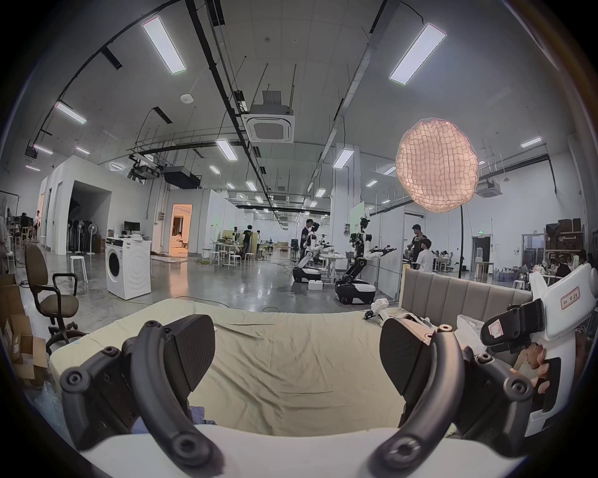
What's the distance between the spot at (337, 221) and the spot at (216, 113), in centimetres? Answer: About 579.2cm, straight-line.
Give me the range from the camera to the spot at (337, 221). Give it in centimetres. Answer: Somewhere near 638.4cm.
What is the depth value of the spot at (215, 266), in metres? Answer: The camera is 5.402m from the spot at (215, 266).
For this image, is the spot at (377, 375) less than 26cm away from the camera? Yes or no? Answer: no
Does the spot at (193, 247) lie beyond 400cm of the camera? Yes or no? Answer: yes
